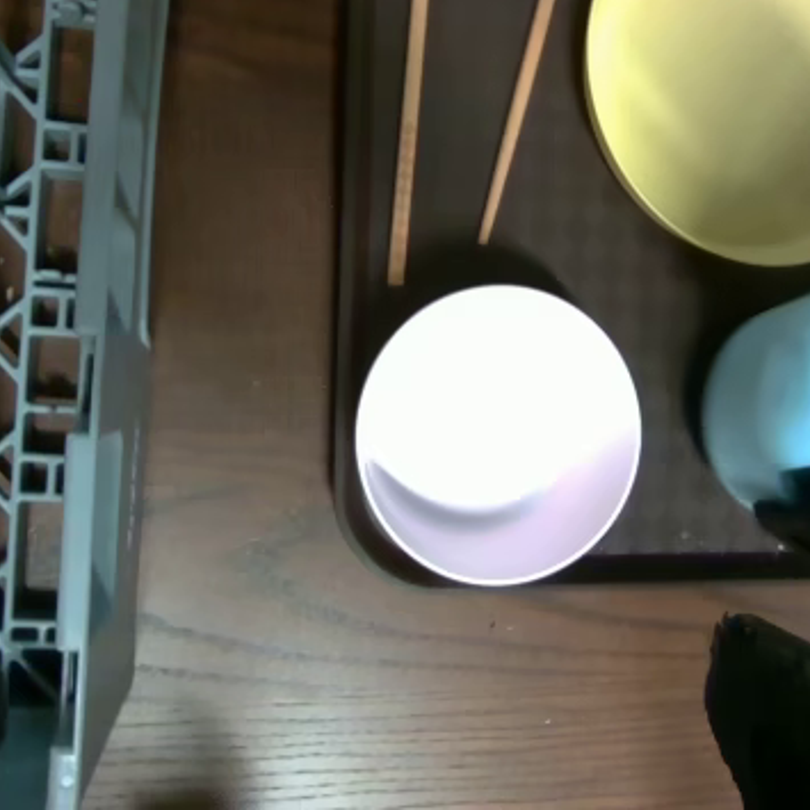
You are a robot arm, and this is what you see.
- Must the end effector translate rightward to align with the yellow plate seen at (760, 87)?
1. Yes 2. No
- 1
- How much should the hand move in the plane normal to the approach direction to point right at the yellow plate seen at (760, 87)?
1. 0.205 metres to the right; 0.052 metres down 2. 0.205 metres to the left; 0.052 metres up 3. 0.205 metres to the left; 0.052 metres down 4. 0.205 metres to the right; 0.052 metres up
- 4
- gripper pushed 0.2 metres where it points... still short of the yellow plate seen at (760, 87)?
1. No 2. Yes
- 2
